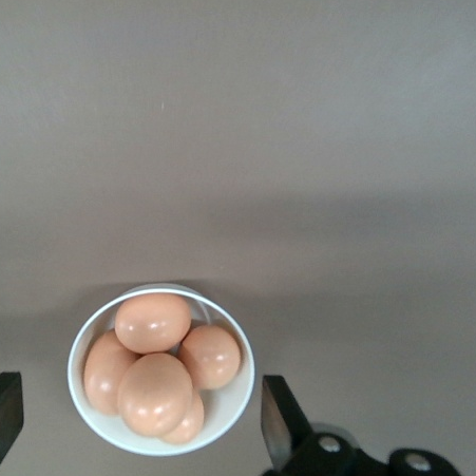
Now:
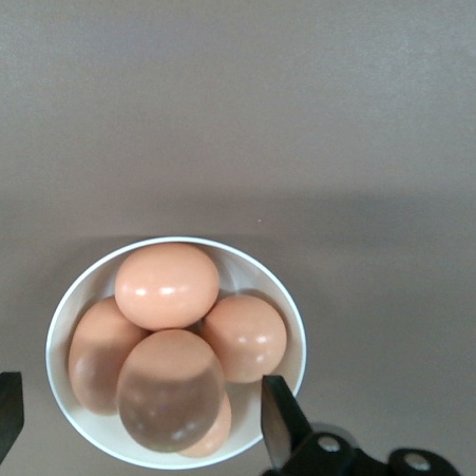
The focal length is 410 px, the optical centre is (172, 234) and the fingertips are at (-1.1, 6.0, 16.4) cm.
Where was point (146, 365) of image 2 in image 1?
[137, 379]
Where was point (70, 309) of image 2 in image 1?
[84, 340]
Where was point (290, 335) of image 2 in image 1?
[243, 354]
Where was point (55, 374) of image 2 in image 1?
[75, 386]
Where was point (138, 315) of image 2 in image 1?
[132, 343]
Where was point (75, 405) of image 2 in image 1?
[90, 410]
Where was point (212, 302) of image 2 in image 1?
[186, 331]
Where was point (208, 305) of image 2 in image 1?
[182, 334]
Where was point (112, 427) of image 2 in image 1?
[116, 425]
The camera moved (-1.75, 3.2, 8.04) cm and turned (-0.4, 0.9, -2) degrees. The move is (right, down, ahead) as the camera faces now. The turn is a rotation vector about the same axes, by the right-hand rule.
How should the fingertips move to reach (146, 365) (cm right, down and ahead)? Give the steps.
Same point in image 1: (137, 379)
Lens distortion: small
Without the rotation = (137, 379) rotated by (0.4, -0.9, 2) degrees = (126, 375)
Shift in x = 126 - 146 = -20 px
Pixels from centre = 126 - 172 = -46 px
Depth = (focal length * move right - pixels from centre * move ahead) / shift = (410 * (-1.75) - (-46) * 8.04) / (-20) = (-717.5 - (-369.84)) / (-20) = -347.66 / (-20) = 17.4 cm
Right of the camera = (x - centre x) * depth / focal length = (146 - 172) * 17.4 / 410 = -1.1 cm
Down from the camera = (y - centre y) * depth / focal length = (365 - 234) * 17.4 / 410 = 5.6 cm
From the fingertips = (right, down, depth) - fingertips = (-1.1, 5.6, 17.4) - (-1.1, 6.0, 16.4) = (0.0, -0.4, 1.0) cm
Between the fingers? maybe
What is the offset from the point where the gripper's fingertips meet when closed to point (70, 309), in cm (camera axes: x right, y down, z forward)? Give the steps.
Same point in image 1: (84, 340)
Lens distortion: small
Without the rotation = (84, 340) rotated by (0.4, -0.9, 2) degrees = (74, 334)
Shift in y = 334 - 309 = 25 px
Pixels from centre = 334 - 234 = 100 px
Depth = (focal length * move down - pixels from centre * move ahead) / shift = (410 * 3.2 - 100 * 8.04) / 25 = (1312 - 804) / 25 = 508 / 25 = 20.3 cm
Right of the camera = (x - centre x) * depth / focal length = (70 - 172) * 20.3 / 410 = -5.1 cm
Down from the camera = (y - centre y) * depth / focal length = (309 - 234) * 20.3 / 410 = 3.7 cm
From the fingertips = (right, down, depth) - fingertips = (-5.1, 3.7, 20.3) - (-1.1, 6.0, 16.4) = (-4.0, -2.3, 3.9) cm
Between the fingers? no
